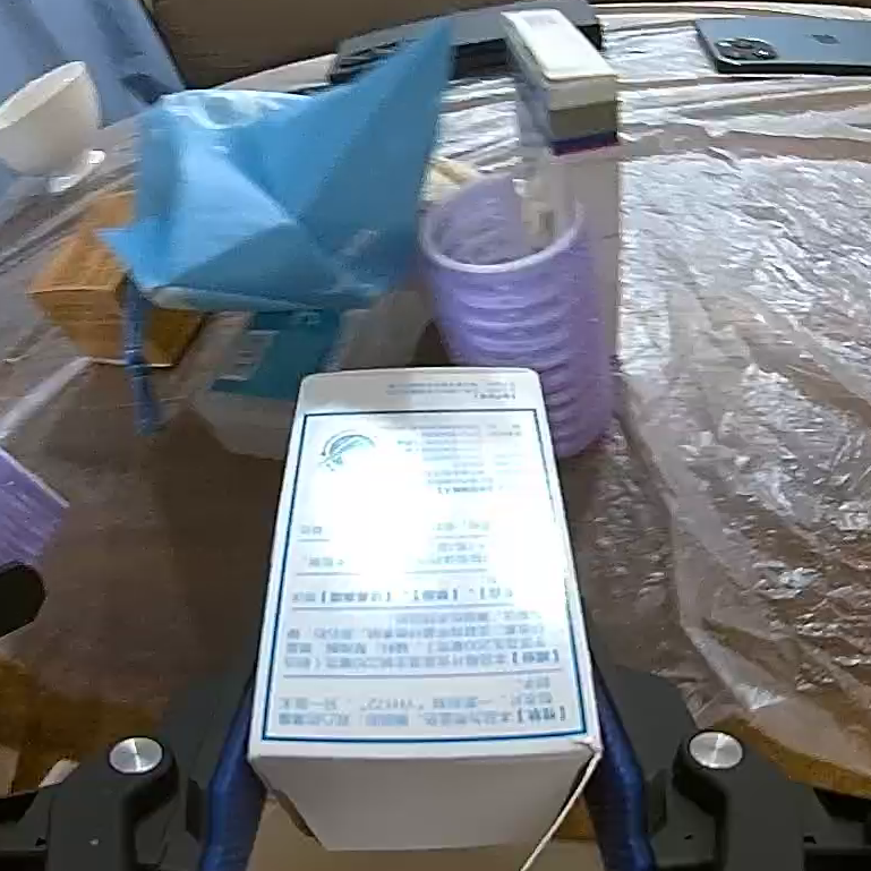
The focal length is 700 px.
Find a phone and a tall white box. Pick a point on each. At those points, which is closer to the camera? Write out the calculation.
Phone: pixel (745, 43), depth ≈ 30.6 cm
Tall white box: pixel (425, 708), depth ≈ 8.5 cm
Compare the depths: 8.5 < 30.6
Closer to the camera: tall white box
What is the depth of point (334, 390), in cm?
12.2
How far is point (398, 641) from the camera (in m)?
0.09
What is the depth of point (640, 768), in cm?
7.8
